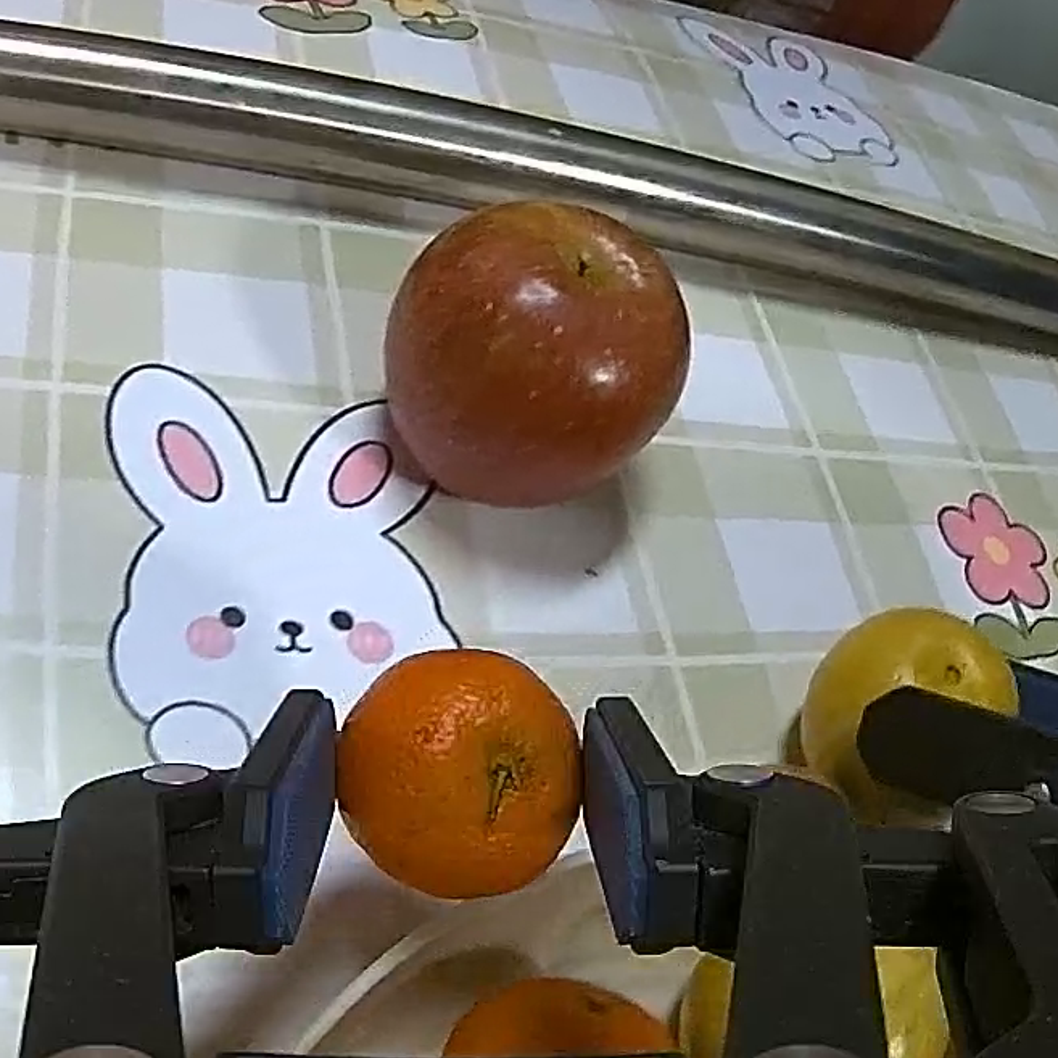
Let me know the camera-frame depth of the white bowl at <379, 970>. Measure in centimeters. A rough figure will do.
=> The camera is 16 centimeters from the white bowl at <379, 970>.
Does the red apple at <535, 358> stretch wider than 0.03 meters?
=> Yes
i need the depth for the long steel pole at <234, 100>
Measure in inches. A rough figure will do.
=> About 11 inches from the camera.
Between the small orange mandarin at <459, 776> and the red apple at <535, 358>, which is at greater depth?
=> The red apple is farther.
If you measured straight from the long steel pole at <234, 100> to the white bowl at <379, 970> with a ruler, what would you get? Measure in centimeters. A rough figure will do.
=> About 20 centimeters.
